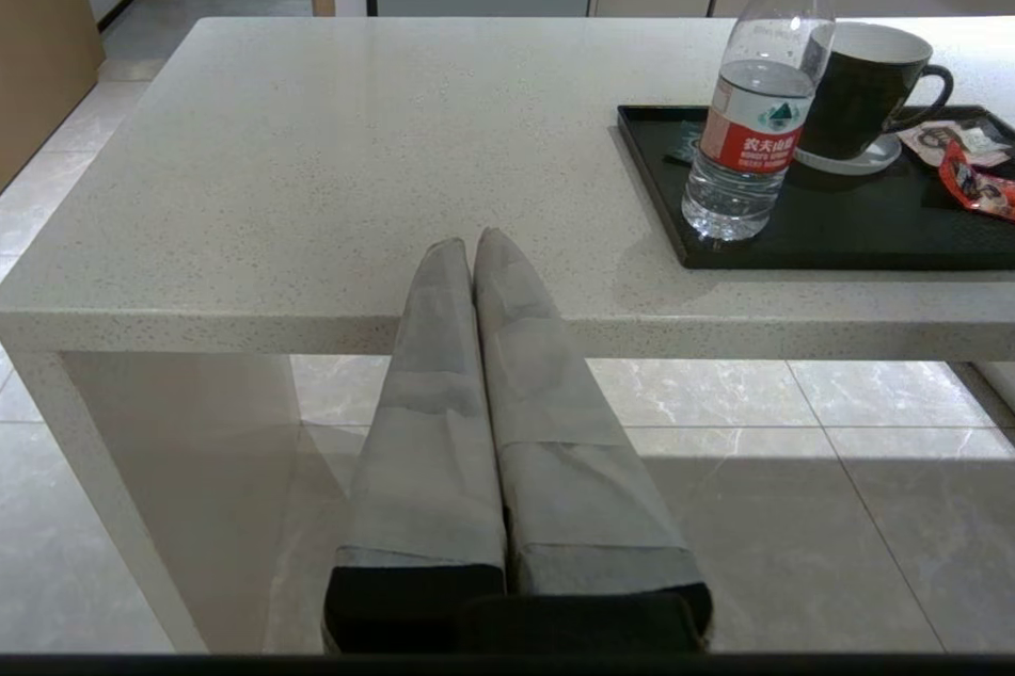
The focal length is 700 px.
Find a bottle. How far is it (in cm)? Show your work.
Position in the image: (752, 95)
Endpoints: (720, 67), (812, 100)
Size in the image = √((812 - 720)² + (100 - 67)²) = 98 px
Real size ≈ 6.4 cm
Distance = focal length × real size / size in the image = 700 × 6.4 / 98 = 45.7 cm
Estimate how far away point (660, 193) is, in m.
0.564
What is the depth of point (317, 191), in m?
0.597
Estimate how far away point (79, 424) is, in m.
0.556
